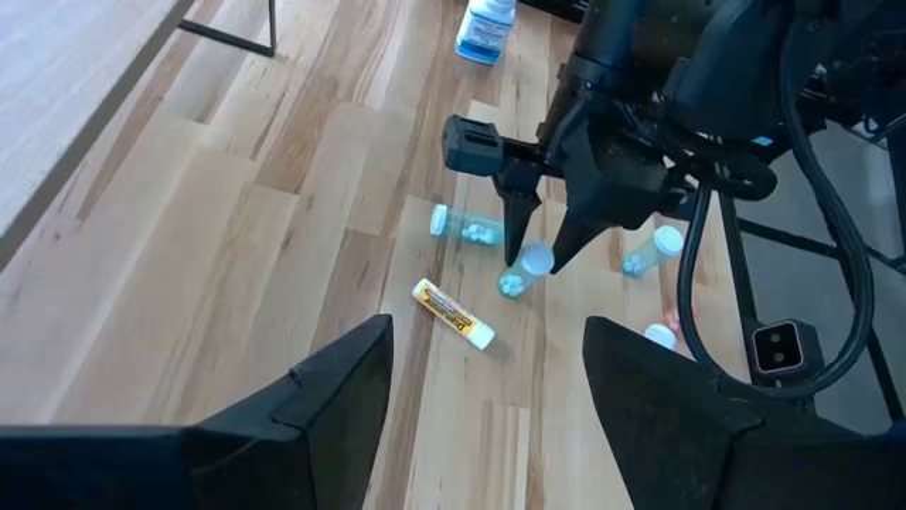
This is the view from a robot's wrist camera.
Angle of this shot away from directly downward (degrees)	31°
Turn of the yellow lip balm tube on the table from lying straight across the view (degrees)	35°
